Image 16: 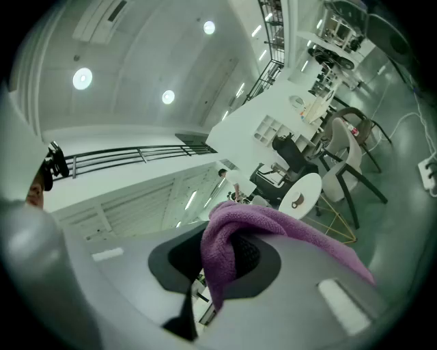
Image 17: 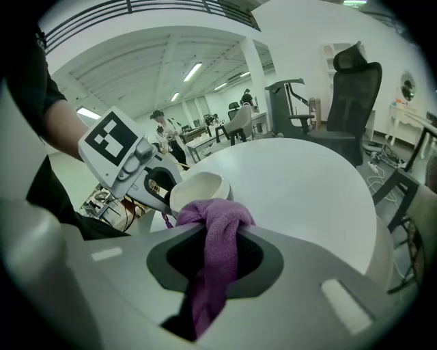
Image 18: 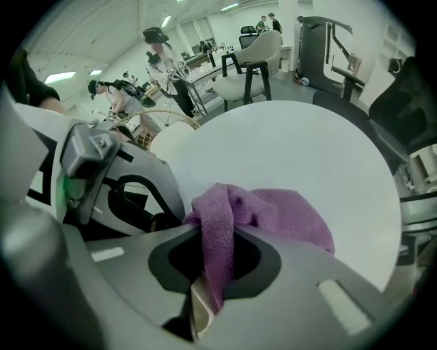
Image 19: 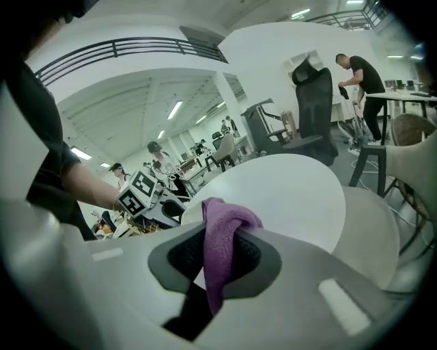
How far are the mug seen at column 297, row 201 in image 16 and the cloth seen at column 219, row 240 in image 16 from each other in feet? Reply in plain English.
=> The actual distance between the mug seen at column 297, row 201 in image 16 and the cloth seen at column 219, row 240 in image 16 is close to 2.7 feet.
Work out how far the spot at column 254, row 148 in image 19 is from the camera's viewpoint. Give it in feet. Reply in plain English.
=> Relative to the camera, the spot at column 254, row 148 in image 19 sits at a depth of 8.8 feet.
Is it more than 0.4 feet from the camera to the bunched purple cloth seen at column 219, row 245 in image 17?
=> no
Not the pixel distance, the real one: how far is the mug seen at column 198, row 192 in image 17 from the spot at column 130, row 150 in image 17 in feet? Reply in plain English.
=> The straight-line distance between the mug seen at column 198, row 192 in image 17 and the spot at column 130, row 150 in image 17 is 0.4 feet.
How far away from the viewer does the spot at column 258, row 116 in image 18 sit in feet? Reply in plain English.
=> The distance from the camera to the spot at column 258, row 116 in image 18 is 0.6 feet.
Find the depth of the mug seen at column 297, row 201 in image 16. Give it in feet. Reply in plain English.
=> The mug seen at column 297, row 201 in image 16 sits 2.1 feet from the camera.
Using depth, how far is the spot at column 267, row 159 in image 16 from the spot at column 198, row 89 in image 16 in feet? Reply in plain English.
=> A string stretched from the spot at column 267, row 159 in image 16 to the spot at column 198, row 89 in image 16 would measure 15.8 feet.
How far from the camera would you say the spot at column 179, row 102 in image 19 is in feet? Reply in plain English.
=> From the lens, the spot at column 179, row 102 in image 19 is about 9.2 feet away.
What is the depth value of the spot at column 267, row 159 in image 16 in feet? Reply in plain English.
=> The camera sees the spot at column 267, row 159 in image 16 at a depth of 12.2 feet.
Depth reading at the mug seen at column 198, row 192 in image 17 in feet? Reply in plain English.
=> Measured from the camera, the mug seen at column 198, row 192 in image 17 is 0.6 feet away.
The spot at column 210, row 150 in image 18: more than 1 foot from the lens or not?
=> no
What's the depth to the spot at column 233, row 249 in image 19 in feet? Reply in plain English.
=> The spot at column 233, row 249 in image 19 appears at a camera distance of 0.3 feet.
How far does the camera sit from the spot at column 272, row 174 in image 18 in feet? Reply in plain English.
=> The spot at column 272, row 174 in image 18 is at a depth of 0.5 feet.
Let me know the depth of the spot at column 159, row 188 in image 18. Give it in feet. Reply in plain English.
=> The depth of the spot at column 159, row 188 in image 18 is 0.3 feet.
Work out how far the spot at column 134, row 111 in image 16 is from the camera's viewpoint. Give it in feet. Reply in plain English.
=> The spot at column 134, row 111 in image 16 sits 9.7 feet from the camera.
